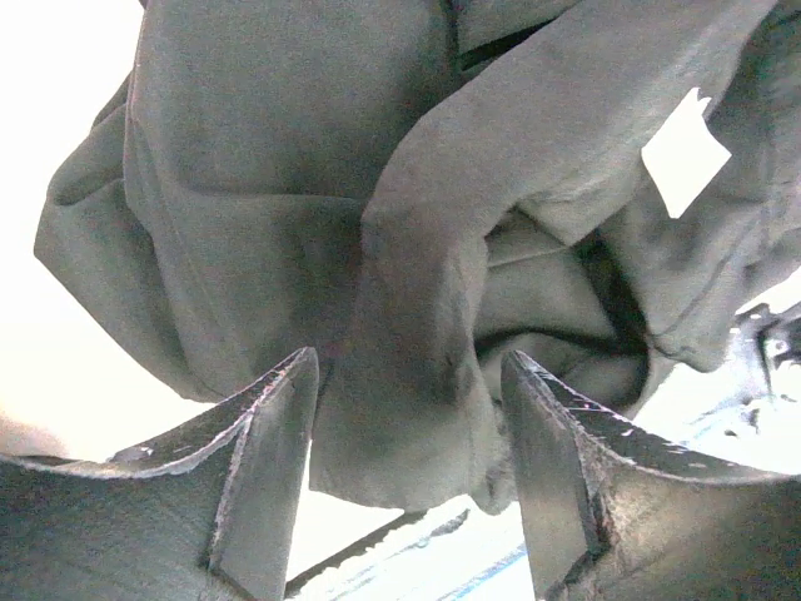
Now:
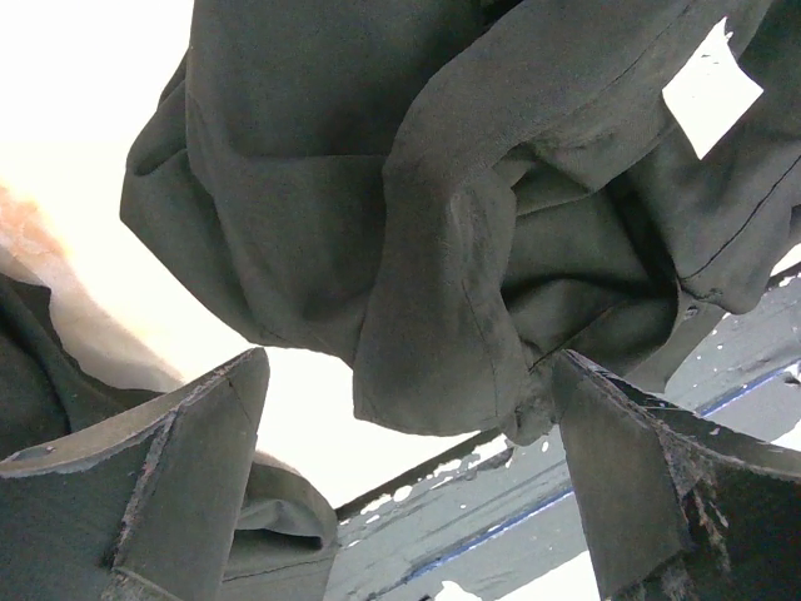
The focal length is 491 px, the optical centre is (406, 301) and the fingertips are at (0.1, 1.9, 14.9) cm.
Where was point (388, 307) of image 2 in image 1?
[360, 366]
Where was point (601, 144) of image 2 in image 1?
[585, 199]
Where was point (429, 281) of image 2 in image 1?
[414, 338]
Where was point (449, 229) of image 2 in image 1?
[445, 284]
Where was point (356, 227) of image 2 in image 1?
[317, 275]
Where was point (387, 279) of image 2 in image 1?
[359, 335]
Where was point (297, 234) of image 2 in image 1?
[250, 280]
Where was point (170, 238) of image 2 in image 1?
[95, 278]
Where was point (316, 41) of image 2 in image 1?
[279, 71]
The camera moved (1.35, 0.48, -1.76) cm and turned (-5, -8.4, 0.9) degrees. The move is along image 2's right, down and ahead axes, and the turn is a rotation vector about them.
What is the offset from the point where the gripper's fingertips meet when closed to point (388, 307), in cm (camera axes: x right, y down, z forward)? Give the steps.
In image 1: (360, 366)
Lens distortion: small
Without the rotation = (360, 366) rotated by (5, 8.4, -0.9) degrees = (433, 323)
Shift in x = 433 - 388 = 45 px
Pixels from centre = 433 - 406 = 27 px
Depth = (focal length · move right - pixels from centre · move ahead) / shift = (491 · 1.35 - 27 · (-1.76)) / 45 = (662.85 - (-47.52)) / 45 = 710.37 / 45 = 15.8 cm
Right of the camera = (x - centre x) · depth / focal length = (388 - 406) · 15.8 / 491 = -0.6 cm
Down from the camera = (y - centre y) · depth / focal length = (307 - 301) · 15.8 / 491 = 0.2 cm
From the fingertips = (right, down, depth) - fingertips = (-0.6, 0.2, 15.8) - (0.1, 1.9, 14.9) = (-0.7, -1.7, 0.9) cm
If I closed now, would that point be between the fingertips? no
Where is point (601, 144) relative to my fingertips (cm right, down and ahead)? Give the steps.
In image 1: (585, 199)
Lens distortion: small
Without the rotation = (585, 199) rotated by (5, 8.4, -0.9) degrees = (675, 141)
Shift in x = 675 - 601 = 74 px
Pixels from centre = 675 - 406 = 269 px
Depth = (focal length · move right - pixels from centre · move ahead) / shift = (491 · 1.35 - 269 · (-1.76)) / 74 = (662.85 - (-473.44)) / 74 = 1136.29 / 74 = 15.4 cm
Right of the camera = (x - centre x) · depth / focal length = (601 - 406) · 15.4 / 491 = 6.1 cm
Down from the camera = (y - centre y) · depth / focal length = (144 - 301) · 15.4 / 491 = -4.9 cm
From the fingertips = (right, down, depth) - fingertips = (6.1, -4.9, 15.4) - (0.1, 1.9, 14.9) = (6.0, -6.8, 0.5) cm
If I closed now, would that point be between the fingertips? no
